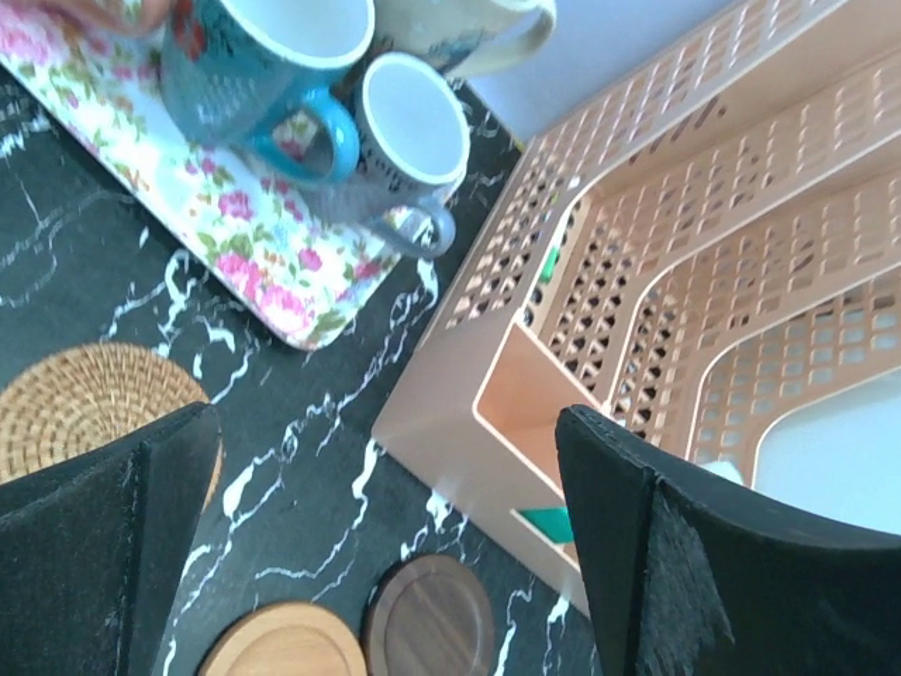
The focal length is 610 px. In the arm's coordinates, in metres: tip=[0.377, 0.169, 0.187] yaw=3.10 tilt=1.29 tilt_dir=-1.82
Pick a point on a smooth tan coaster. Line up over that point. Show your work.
Smooth tan coaster: at (292, 640)
Spot straight below the gripper: (174, 487)
Offset right in the image ≈ 0.062 m
Offset up in the image ≈ -0.067 m
Image right, in the arm's axes = (cos(yaw), sin(yaw)) = (cos(3.10), sin(3.10)) = (-0.999, 0.042)
Image up, in the arm's axes = (-sin(yaw), cos(yaw)) = (-0.042, -0.999)
Move = offset right × image right + offset up × image up = 0.062 × (-0.999, 0.042) + (-0.067) × (-0.042, -0.999) = (-0.059, 0.070) m
New position = tip + move = (0.377, 0.169) + (-0.059, 0.070) = (0.318, 0.239) m
Distance to move = √((-0.059)² + 0.070²) = 0.092 m
Already lined up (within 0.02 m)? 0.092 ≥ 0.02, so no
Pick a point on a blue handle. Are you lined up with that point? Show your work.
Blue handle: at (324, 109)
Spot straight below the gripper: (174, 487)
Offset right in the image ≈ 0.017 m
Offset up in the image ≈ 0.158 m
Image right, in the arm's axes = (cos(yaw), sin(yaw)) = (cos(3.10), sin(3.10)) = (-0.999, 0.042)
Image up, in the arm's axes = (-sin(yaw), cos(yaw)) = (-0.042, -0.999)
Move = offset right × image right + offset up × image up = 0.017 × (-0.999, 0.042) + 0.158 × (-0.042, -0.999) = (-0.024, -0.157) m
New position = tip + move = (0.377, 0.169) + (-0.024, -0.157) = (0.353, 0.012) m
Distance to move = √((-0.024)² + (-0.157)²) = 0.159 m
Lined up (within 0.02 m)? 0.159 ≥ 0.02, so no
